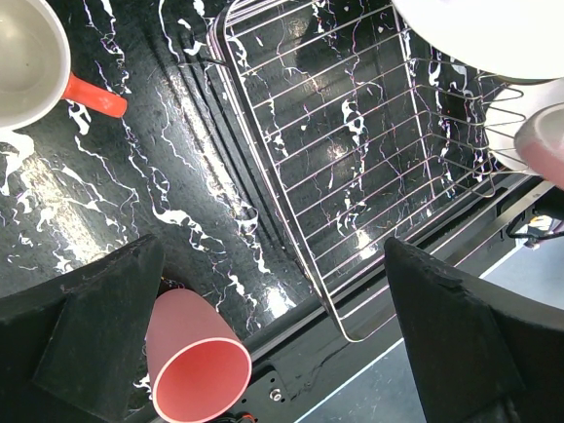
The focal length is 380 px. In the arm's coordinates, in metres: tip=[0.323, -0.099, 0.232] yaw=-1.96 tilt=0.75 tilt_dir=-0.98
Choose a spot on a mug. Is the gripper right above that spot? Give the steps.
Mug: at (19, 74)
Spot straight below the gripper: (164, 157)
Offset right in the picture ≈ -0.098 m
Offset up in the picture ≈ 0.068 m
Picture right, in the arm's axes = (cos(yaw), sin(yaw)) = (cos(-1.96), sin(-1.96)) = (-0.379, -0.925)
Picture up, in the arm's axes = (-sin(yaw), cos(yaw)) = (0.925, -0.379)
Move = offset right * picture right + offset up * picture up = -0.098 * (-0.379, -0.925) + 0.068 * (0.925, -0.379) = (0.100, 0.065) m
Goal = tip + move = (0.323, -0.099) + (0.100, 0.065) = (0.423, -0.034) m
Length of the move = sqrt(0.100^2 + 0.065^2) = 0.119 m
Lined up (within 0.02 m)? 0.119 >= 0.02, so no
